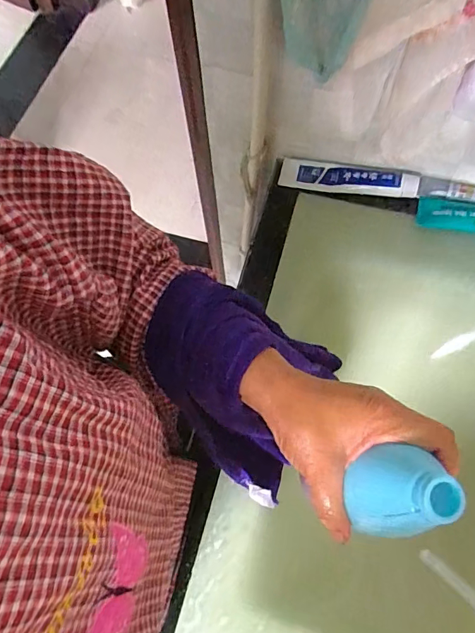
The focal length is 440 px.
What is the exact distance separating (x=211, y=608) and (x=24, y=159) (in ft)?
1.62

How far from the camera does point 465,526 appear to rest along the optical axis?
0.54 m

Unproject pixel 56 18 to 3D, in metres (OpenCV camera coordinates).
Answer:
(-0.847, -1.404, 2.137)

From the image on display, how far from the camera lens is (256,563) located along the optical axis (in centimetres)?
51.7

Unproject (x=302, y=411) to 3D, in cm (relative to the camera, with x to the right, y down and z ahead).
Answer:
(4.4, 6.4, 28.9)

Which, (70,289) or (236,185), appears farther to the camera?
(236,185)

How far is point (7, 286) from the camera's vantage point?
0.668 feet

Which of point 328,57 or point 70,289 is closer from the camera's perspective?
point 70,289

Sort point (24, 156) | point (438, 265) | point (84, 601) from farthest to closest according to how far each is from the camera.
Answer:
point (438, 265)
point (24, 156)
point (84, 601)

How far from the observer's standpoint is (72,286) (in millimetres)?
227

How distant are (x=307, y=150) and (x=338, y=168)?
68 millimetres

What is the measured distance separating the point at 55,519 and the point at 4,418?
1.96 inches

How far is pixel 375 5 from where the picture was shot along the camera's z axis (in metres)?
0.40

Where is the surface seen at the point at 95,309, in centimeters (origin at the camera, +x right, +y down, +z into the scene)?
(-8.3, -0.3, 26.1)

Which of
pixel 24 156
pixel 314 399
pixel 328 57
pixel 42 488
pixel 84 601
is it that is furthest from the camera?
pixel 328 57

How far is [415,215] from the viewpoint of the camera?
673 millimetres

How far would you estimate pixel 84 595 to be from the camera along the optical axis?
20.8 cm

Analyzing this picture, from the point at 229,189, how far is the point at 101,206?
621mm

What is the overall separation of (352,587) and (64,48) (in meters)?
2.50

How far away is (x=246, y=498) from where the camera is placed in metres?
0.54

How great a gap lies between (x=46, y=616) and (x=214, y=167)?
0.79 metres

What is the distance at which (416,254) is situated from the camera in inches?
25.98

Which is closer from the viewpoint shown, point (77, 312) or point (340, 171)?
point (77, 312)
